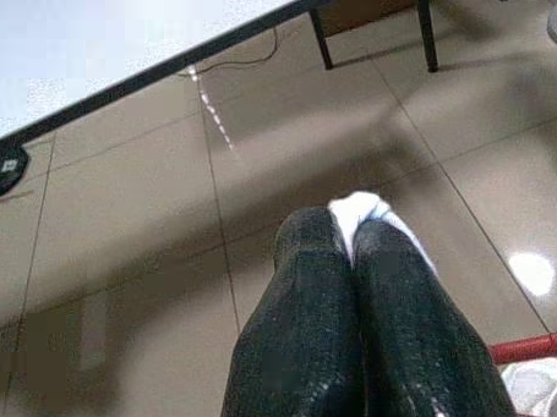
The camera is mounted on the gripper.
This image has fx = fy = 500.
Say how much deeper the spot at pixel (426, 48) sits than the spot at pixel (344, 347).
By about 1141 millimeters.
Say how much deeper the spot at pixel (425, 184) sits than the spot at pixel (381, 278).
By about 988 millimeters.
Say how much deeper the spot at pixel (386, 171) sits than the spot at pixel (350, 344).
By about 1045 millimeters.
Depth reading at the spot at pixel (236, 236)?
1136 millimeters or so.
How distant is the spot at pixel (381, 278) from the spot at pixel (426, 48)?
Best guess: 1256 millimeters.
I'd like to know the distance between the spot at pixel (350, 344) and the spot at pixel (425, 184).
roughly 1045 millimeters
